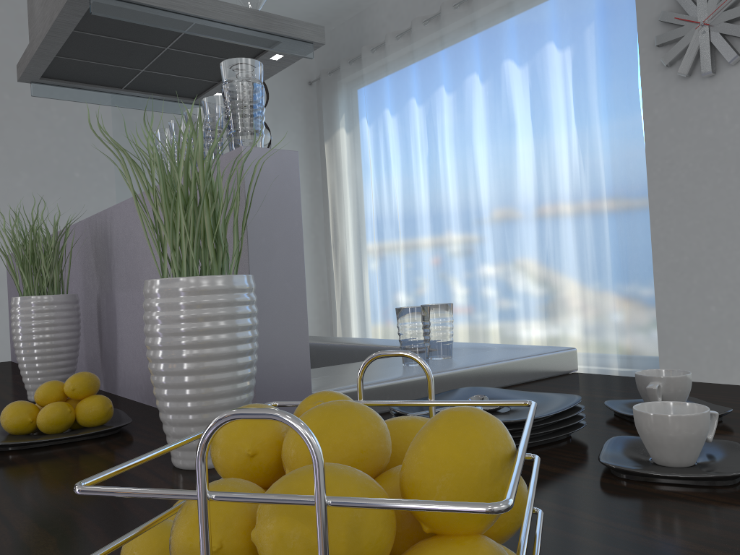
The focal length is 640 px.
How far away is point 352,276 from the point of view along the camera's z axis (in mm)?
5779

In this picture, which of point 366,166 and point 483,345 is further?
point 366,166

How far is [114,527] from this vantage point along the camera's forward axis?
0.63 metres

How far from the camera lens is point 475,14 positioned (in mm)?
4433

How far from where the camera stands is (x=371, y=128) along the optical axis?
17.7ft

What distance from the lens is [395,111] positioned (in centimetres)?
514

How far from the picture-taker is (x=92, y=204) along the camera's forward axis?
408 centimetres

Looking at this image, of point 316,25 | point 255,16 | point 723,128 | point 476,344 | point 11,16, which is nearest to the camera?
point 476,344

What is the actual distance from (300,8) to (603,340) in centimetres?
373

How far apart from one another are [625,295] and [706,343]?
20.6 inches

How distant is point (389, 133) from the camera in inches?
209

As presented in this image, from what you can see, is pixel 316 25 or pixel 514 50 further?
pixel 514 50

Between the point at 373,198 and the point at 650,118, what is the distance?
2461 millimetres

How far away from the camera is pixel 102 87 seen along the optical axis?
9.37 ft

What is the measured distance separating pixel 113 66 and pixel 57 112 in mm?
1631

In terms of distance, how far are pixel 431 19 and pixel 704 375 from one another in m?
3.16

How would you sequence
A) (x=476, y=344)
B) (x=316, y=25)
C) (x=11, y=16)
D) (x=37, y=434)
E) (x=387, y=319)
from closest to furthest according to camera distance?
1. (x=37, y=434)
2. (x=476, y=344)
3. (x=316, y=25)
4. (x=11, y=16)
5. (x=387, y=319)

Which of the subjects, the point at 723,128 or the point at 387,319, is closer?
the point at 723,128

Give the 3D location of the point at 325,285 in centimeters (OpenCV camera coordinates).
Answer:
(-43, 7, 618)

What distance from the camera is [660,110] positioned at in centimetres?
339

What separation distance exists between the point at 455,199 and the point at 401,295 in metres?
0.99

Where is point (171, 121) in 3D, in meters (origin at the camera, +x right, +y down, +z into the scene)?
(-0.38, -0.30, 1.24)

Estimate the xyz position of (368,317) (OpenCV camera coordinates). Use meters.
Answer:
(-0.01, 0.35, 5.59)
